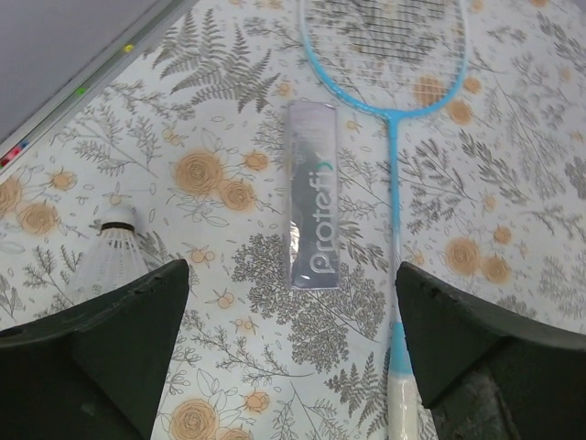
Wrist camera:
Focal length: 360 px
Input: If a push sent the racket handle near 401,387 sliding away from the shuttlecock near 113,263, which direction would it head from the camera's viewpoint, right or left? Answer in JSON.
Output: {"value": "right"}
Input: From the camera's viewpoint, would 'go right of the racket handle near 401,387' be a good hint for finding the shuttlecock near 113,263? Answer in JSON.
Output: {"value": "no"}
